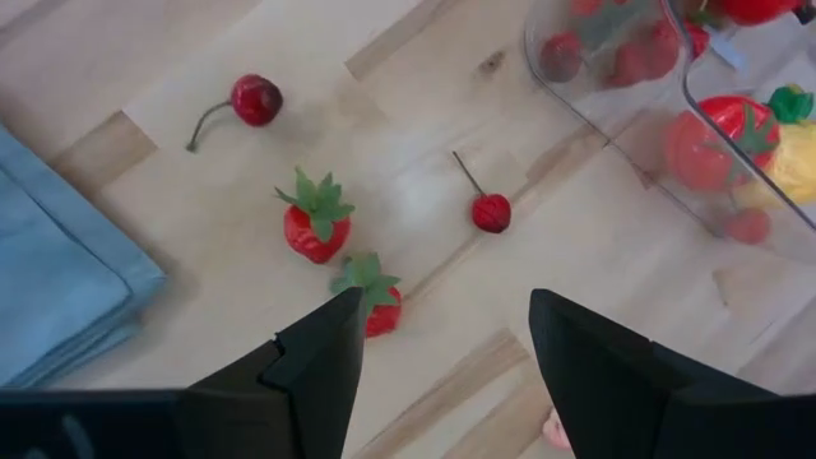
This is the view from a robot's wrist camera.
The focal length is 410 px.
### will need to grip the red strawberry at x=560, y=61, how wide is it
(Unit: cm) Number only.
2.3

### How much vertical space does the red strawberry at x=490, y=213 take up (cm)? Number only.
1.7

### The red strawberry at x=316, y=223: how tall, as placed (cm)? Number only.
3.3

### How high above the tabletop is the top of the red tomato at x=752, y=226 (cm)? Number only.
2.8

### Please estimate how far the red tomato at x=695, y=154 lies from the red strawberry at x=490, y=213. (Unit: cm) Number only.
12.4

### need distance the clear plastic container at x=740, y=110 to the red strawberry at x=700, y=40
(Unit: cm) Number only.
5.1

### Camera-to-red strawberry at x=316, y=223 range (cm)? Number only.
18.8

